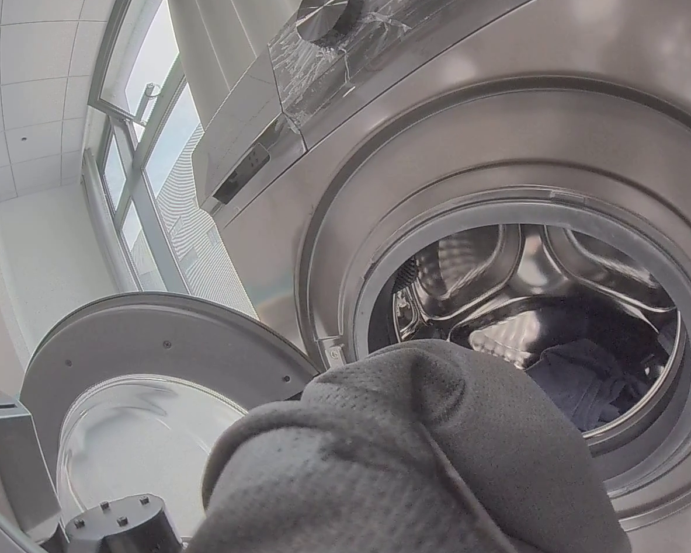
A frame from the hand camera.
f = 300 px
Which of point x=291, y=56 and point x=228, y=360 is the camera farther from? Point x=228, y=360
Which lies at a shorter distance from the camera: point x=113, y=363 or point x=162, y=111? Point x=113, y=363
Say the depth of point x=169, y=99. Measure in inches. ~67.8 inches
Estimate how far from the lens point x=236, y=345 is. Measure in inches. ~11.8 inches
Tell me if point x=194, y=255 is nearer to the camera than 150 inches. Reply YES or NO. YES
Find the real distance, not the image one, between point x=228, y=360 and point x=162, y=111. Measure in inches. ~90.6 inches
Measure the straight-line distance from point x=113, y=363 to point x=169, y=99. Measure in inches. ~84.7 inches
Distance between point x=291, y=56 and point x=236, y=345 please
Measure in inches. ~10.8 inches
